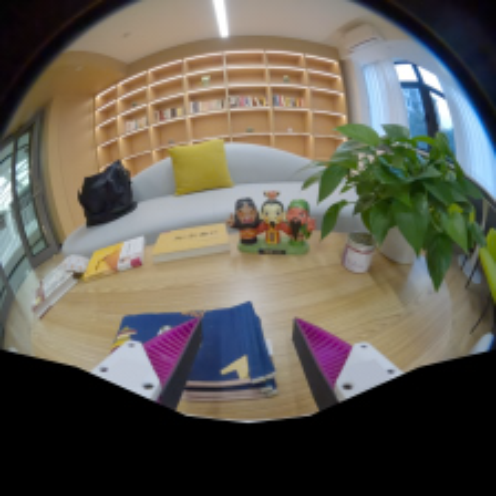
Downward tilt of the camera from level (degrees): 31°
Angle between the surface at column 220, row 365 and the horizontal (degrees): 5°
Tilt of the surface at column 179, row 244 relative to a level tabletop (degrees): 2°
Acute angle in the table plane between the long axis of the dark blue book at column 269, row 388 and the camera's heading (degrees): 85°
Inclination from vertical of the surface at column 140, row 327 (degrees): 84°
